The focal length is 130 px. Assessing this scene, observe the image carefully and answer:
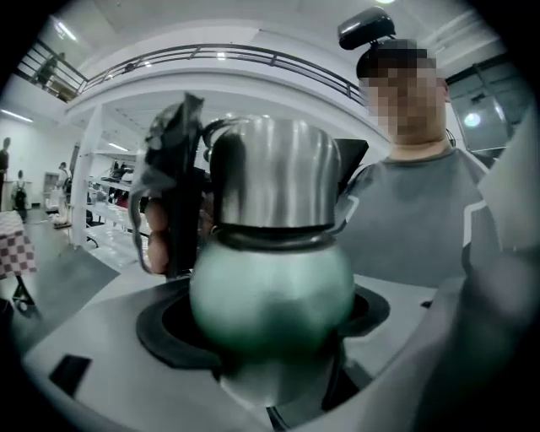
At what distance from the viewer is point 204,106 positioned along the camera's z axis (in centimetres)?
163.9

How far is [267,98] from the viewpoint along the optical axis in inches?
45.11

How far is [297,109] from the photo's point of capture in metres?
1.233

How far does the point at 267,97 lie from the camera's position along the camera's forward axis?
3.752ft

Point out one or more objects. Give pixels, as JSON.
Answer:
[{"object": "lid", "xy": [274, 173]}]
